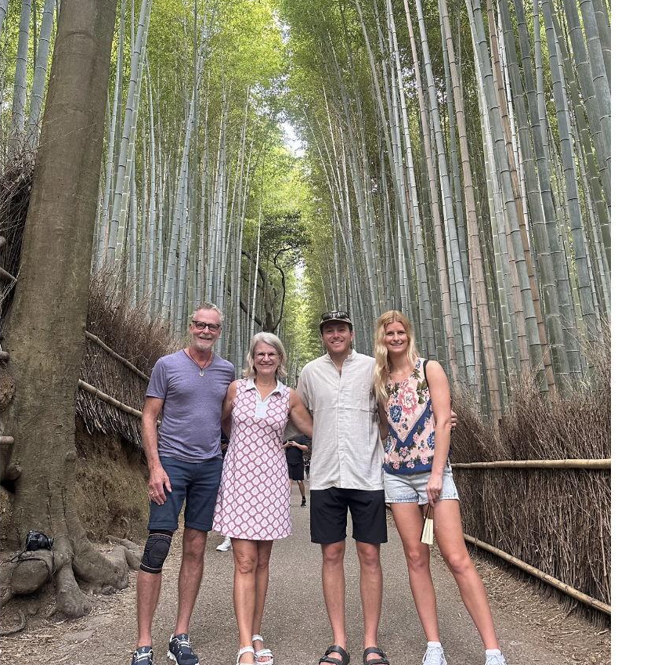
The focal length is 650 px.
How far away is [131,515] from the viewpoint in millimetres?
4176

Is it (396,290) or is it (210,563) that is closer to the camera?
(210,563)

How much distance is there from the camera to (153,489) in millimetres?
2189

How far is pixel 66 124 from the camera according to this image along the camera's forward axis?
2927 millimetres

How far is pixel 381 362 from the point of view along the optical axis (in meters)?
2.32

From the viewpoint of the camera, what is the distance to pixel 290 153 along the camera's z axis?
1651 centimetres

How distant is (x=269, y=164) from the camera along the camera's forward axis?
14.8 m

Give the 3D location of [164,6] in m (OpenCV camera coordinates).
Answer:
(-2.12, -4.12, 8.02)

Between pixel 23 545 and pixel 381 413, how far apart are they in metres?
1.58

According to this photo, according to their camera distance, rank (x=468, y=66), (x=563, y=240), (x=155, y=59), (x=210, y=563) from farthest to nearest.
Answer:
(x=155, y=59) > (x=468, y=66) > (x=563, y=240) > (x=210, y=563)

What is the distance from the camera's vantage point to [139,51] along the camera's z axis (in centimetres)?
496

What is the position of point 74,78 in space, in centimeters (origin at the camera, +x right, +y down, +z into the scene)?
(-120, -118, 295)

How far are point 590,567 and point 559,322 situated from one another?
131 cm

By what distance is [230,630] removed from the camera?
2.62 m

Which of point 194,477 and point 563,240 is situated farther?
point 563,240

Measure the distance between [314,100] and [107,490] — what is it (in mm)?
8748

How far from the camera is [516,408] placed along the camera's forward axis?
3481mm

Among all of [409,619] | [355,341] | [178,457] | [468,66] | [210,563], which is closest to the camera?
[178,457]

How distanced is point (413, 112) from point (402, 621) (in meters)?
7.15

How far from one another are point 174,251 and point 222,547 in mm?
3989

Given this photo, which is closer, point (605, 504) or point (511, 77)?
point (605, 504)

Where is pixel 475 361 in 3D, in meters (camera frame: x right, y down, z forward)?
(1.09, 0.22, 5.09)

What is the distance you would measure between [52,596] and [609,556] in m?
2.12
